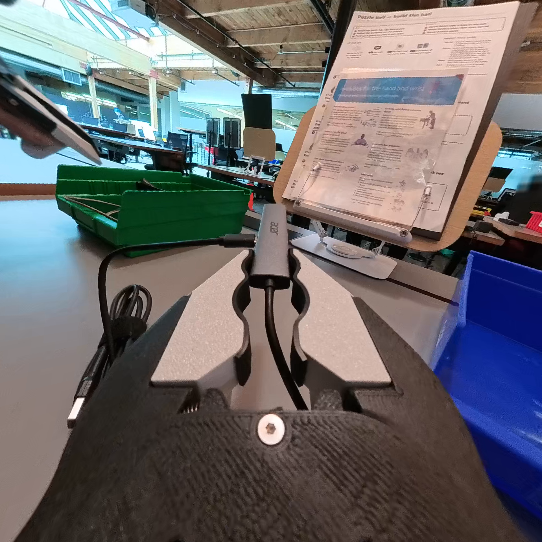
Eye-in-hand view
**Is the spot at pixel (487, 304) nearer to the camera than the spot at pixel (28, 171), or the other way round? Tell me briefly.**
Should be the spot at pixel (487, 304).

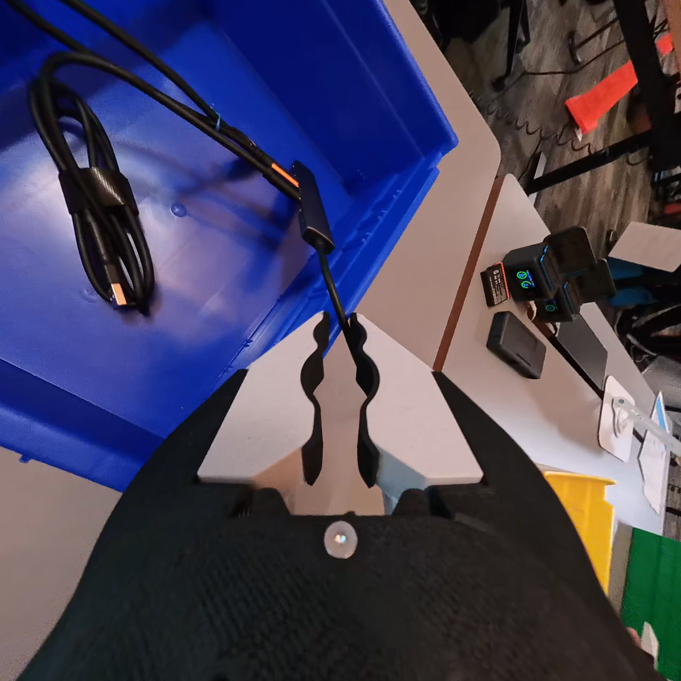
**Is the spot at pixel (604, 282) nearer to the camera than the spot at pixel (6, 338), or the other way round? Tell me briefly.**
Should be the spot at pixel (6, 338).

